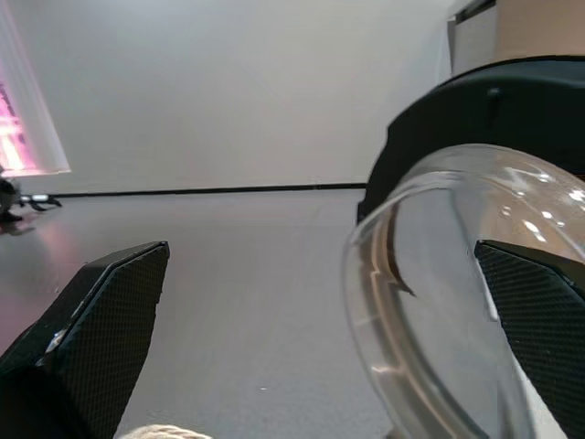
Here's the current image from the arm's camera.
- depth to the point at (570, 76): 7.8 in
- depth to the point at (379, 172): 14.3 in
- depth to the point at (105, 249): 57.6 in
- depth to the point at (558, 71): 8.1 in
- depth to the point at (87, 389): 2.7 in
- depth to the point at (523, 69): 8.7 in
